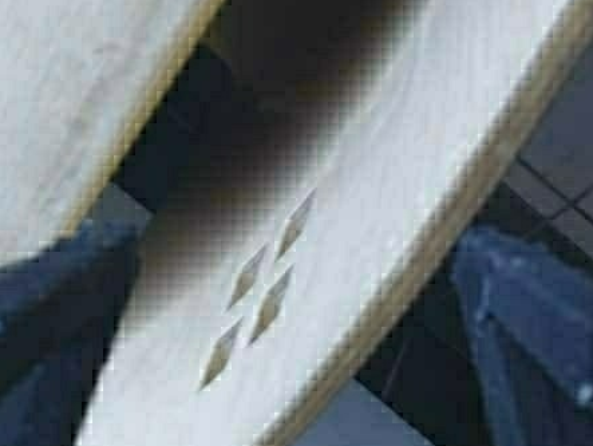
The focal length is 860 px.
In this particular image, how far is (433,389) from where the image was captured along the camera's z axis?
1230 millimetres

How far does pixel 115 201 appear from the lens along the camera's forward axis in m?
1.029

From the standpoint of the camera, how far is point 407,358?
1.218 metres

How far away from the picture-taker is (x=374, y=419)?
113.5 centimetres

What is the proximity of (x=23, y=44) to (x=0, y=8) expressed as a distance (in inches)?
0.41

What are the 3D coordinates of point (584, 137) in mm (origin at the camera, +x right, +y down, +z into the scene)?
(317, -95, 949)

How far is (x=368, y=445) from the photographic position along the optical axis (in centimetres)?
110.9

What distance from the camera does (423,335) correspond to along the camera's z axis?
122.4 cm

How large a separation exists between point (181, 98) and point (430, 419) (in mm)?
561

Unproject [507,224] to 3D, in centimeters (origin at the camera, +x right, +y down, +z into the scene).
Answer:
(26.0, 0.2, 106.5)

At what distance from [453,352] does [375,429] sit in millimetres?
182

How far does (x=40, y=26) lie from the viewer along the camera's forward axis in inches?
8.49

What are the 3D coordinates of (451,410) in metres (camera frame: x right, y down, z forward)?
(0.223, 0.270, 1.257)

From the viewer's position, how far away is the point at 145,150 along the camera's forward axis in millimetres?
1102

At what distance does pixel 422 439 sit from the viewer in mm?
1176

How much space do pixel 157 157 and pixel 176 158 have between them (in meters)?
0.024
